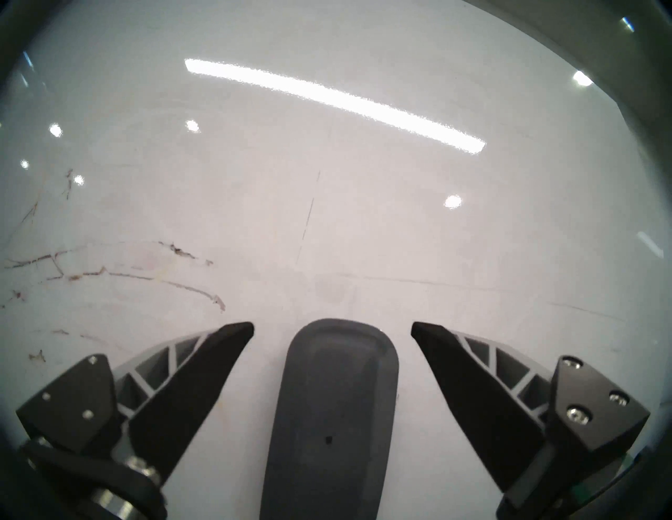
### Find the depth of the spot at pixel <136, 50>.
around 19.6 cm

### Distance from the spot at pixel <136, 50> to the spot at pixel <123, 102>?
around 8.4 cm

### Roughly how far is the spot at pixel <386, 101> from the spot at pixel <196, 104> in the actual scene?
around 15.9 cm

### What's the z-distance of the spot at pixel <123, 102> from the camera?
around 17.7 cm

### How far would I have to move to get from the spot at pixel <229, 89> to the spot at pixel <442, 316> in a straight line?
around 24.1 cm

### From the viewpoint of this shot, is the spot at pixel <196, 104> under 9 cm away? Return a boolean.
false

### Which is farther from the spot the photo was taken from, the spot at pixel <442, 316> or the spot at pixel <386, 101>?
the spot at pixel <386, 101>

